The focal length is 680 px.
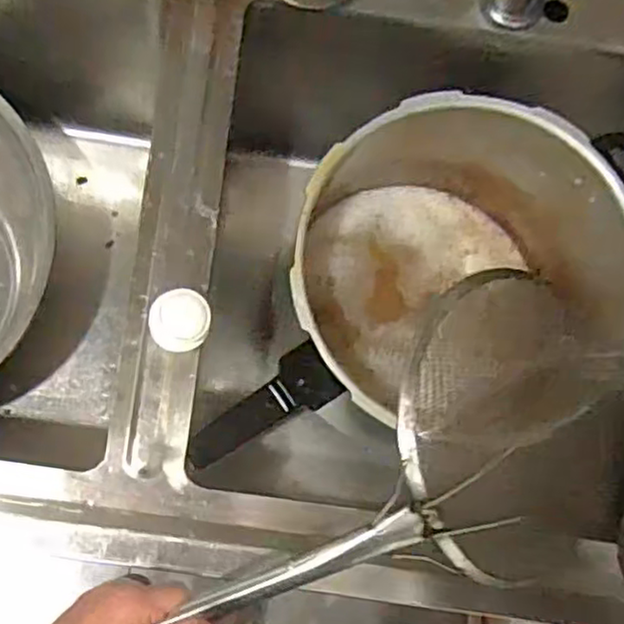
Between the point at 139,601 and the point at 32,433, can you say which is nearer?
the point at 139,601

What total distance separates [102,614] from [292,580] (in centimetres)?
12.8

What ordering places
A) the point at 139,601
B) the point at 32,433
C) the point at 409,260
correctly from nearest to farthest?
the point at 139,601 → the point at 32,433 → the point at 409,260

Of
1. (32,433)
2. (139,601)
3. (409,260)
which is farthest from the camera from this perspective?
(409,260)

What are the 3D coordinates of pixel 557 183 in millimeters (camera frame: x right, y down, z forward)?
(223, -113, 742)

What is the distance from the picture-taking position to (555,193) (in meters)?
0.747

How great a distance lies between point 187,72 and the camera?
0.587 m

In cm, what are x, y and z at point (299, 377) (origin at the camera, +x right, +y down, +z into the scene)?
(-1.4, 6.0, 60.9)

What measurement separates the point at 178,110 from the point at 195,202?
3.13 inches

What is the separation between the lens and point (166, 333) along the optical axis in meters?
0.477

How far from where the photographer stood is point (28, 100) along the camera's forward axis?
793 mm

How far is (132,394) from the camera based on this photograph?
502mm

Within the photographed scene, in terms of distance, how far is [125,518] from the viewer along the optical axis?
0.476m

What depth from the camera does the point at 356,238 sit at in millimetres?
809

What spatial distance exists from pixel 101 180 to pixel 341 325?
1.066 feet

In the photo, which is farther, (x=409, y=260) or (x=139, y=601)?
(x=409, y=260)

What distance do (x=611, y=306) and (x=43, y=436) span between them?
23.35 inches

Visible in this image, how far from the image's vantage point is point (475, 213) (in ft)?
2.839

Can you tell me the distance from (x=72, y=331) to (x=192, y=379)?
0.973 ft

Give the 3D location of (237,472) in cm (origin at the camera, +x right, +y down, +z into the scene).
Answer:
(-8.5, 18.1, 75.1)

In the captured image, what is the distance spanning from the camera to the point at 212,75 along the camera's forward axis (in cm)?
59.0

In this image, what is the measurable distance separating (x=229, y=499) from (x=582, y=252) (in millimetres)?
439
